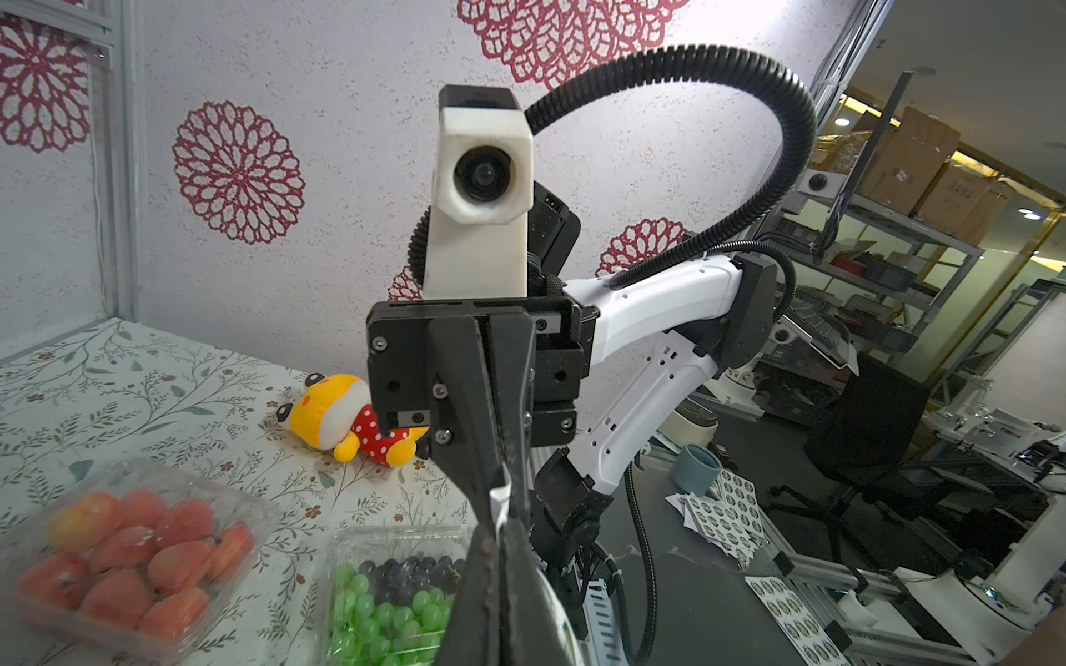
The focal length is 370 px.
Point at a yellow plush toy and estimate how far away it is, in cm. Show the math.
Position in the image: (331, 417)
Endpoints: (306, 391), (406, 463)
Size in pixels = sqrt((406 - 306)^2 + (463 - 391)^2) = 123 px
Real size: about 17.0 cm
Depth = focal length * real size / size in pixels = 370 * 17.0 / 123 = 51.1 cm
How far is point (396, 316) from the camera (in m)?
0.161
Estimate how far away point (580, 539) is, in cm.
43.9
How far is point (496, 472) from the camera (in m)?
0.110
